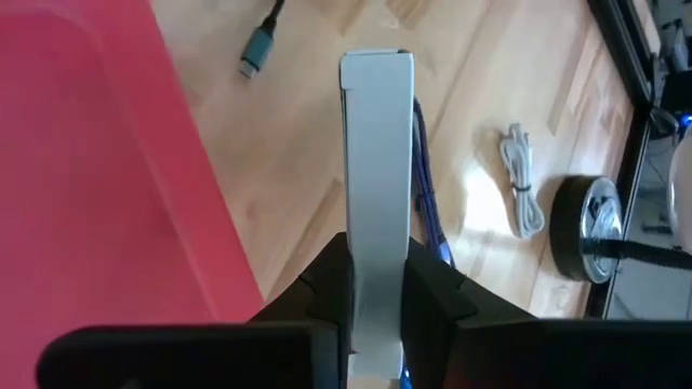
What's the depth of the white packet at 376,162 in this frame? Report lengths in cm. Round it.
=> 8 centimeters.
What's the camera-distance offset of the point at 250,310 beyond the point at 20,348? Report lengths in cm. Round it.
=> 5 centimeters.
Say the depth of the point at 388,339. Report lengths in cm. Round it.
=> 9 centimeters.
depth from camera for the point at 25,321
Report lengths in cm. Round it.
=> 14 centimeters.
I need the actual distance from the point at 388,339 to the white packet at 376,162, not the on-screen one. Report lengths in cm. Round it.
=> 5 centimeters.
I want the depth gap: how far behind the point at 426,186 is the point at 625,227? Report lengths in cm. Round it.
=> 21 centimeters.
What's the range from the camera to the point at 208,122? Report lengths in cm. Round it.
=> 18 centimeters.
